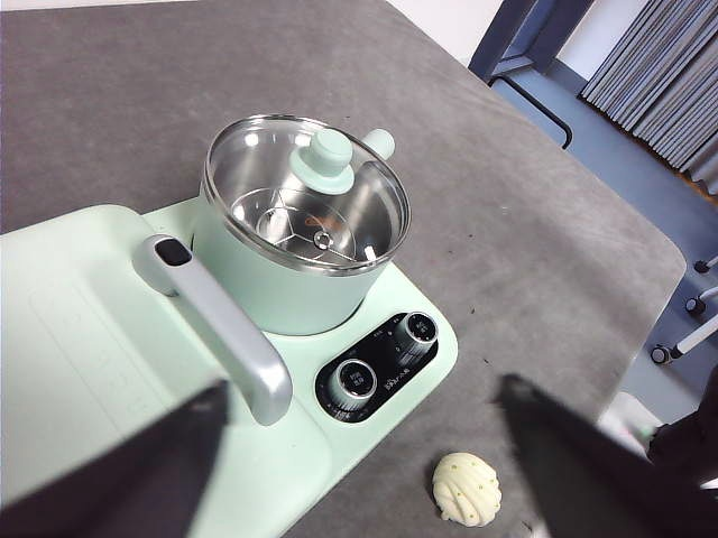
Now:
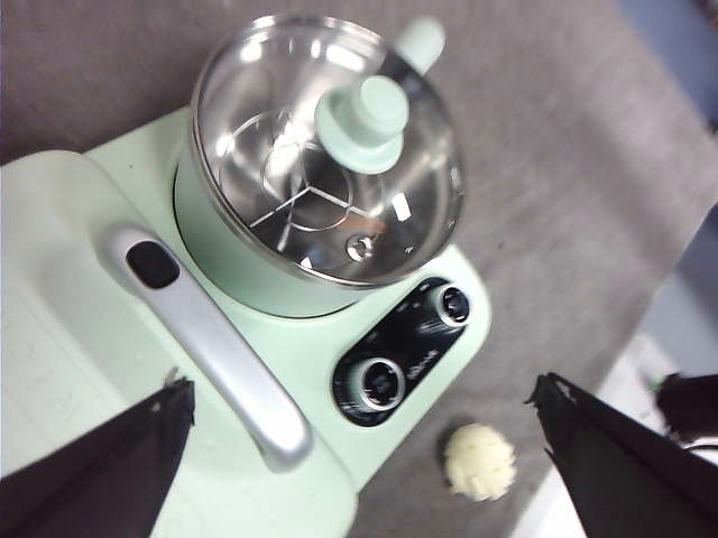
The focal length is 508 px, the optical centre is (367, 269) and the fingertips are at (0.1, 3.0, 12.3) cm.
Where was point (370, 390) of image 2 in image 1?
[348, 383]
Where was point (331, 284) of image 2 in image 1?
[305, 267]
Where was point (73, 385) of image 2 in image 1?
[108, 345]
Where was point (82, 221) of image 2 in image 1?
[124, 243]
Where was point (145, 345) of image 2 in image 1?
[165, 325]
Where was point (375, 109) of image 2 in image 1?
[328, 144]
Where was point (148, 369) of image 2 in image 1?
[166, 342]
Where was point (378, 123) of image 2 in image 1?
[332, 153]
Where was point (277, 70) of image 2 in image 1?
[267, 156]
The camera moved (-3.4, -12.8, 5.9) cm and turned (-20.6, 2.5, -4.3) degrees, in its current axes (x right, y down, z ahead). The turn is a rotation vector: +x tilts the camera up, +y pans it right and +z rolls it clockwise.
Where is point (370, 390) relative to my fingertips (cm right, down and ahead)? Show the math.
In image 1: (348, 383)
Lens distortion: small
Corrected for the turn = (348, 383) rotated by (20.6, -2.5, 4.3) degrees = (324, 196)
Disparity in y = 196 - 390 = -194 px
Pixels from centre = 196 - 269 = -73 px
Depth = (focal length · move down - pixels from centre · move ahead) / disparity = (508 · (-12.8) - (-73) · 5.9) / (-194) = (-6502.4 - (-430.7)) / (-194) = -6071.7 / (-194) = 31.3 cm
Right of the camera = (x - centre x) · depth / focal length = (370 - 367) · 31.3 / 508 = 0.2 cm
Down from the camera = (y - centre y) · depth / focal length = (390 - 269) · 31.3 / 508 = 7.5 cm
From the fingertips = (right, down, depth) - fingertips = (0.2, 7.5, 31.3) - (0.1, 3.0, 12.3) = (0.1, 4.5, 19.0) cm
Between the fingers? no
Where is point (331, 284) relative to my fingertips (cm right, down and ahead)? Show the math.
In image 1: (305, 267)
Lens distortion: small
Corrected for the turn = (305, 267) rotated by (20.6, -2.5, 4.3) degrees = (284, 69)
Disparity in y = 69 - 284 = -215 px
Pixels from centre = 69 - 269 = -200 px
Depth = (focal length · move down - pixels from centre · move ahead) / disparity = (508 · (-12.8) - (-200) · 5.9) / (-215) = (-6502.4 - (-1180)) / (-215) = -5322.4 / (-215) = 24.8 cm
Right of the camera = (x - centre x) · depth / focal length = (331 - 367) · 24.8 / 508 = -1.8 cm
Down from the camera = (y - centre y) · depth / focal length = (284 - 269) · 24.8 / 508 = 0.7 cm
From the fingertips = (right, down, depth) - fingertips = (-1.8, 0.7, 24.8) - (0.1, 3.0, 12.3) = (-1.9, -2.3, 12.5) cm
Between the fingers? no
